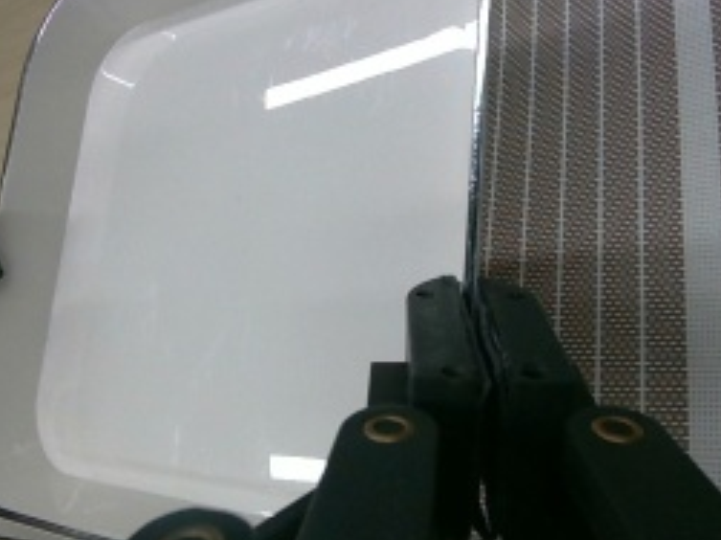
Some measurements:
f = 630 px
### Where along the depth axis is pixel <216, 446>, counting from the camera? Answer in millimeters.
Approximately 156 millimeters.

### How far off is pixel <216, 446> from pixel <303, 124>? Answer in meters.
About 0.087 meters apart.

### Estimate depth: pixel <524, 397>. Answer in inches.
Roughly 2.8 inches from the viewpoint.

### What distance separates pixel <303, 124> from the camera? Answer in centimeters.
Approximately 17.2 centimeters.

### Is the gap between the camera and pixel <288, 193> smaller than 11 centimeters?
nope

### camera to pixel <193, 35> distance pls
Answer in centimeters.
20.1 centimeters, roughly.

